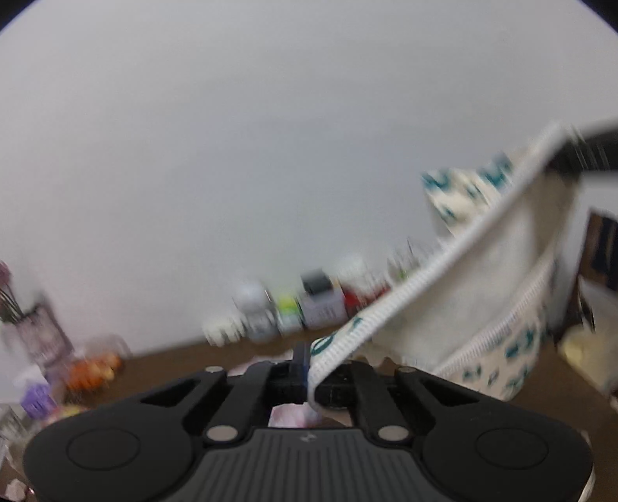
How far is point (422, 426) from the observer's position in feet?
0.205

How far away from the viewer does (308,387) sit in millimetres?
93

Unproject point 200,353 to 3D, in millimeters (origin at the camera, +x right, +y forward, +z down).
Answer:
(-246, 600, 227)

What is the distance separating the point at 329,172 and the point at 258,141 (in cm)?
17.4

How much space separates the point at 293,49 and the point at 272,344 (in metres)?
0.640

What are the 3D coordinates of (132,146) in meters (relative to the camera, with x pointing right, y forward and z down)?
(-0.406, 0.563, -0.252)

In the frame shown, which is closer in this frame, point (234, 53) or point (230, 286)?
point (234, 53)

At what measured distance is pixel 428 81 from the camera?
1.925 feet

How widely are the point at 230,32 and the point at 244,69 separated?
0.331 feet

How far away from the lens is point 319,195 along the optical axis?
0.664 m

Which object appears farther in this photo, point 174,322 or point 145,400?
point 174,322

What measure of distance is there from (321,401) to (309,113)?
615mm

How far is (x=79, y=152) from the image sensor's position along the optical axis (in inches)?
21.18

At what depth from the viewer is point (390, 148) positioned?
640 millimetres

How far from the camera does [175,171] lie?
1.976 feet

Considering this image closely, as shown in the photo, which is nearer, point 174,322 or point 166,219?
point 166,219

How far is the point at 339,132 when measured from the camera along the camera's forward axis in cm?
61.7
